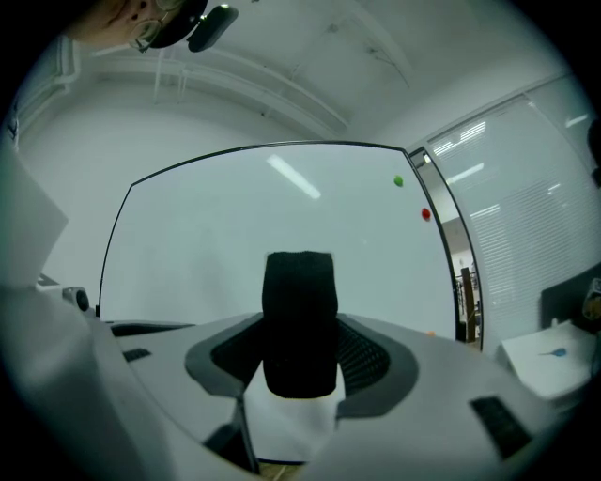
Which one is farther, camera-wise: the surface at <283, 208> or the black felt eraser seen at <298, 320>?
surface at <283, 208>
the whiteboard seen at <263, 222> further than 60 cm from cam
No.
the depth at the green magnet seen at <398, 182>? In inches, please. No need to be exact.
13
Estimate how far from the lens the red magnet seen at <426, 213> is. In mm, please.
294
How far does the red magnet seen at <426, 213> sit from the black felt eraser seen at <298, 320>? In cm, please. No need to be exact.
41
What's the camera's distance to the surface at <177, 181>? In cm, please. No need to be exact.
35
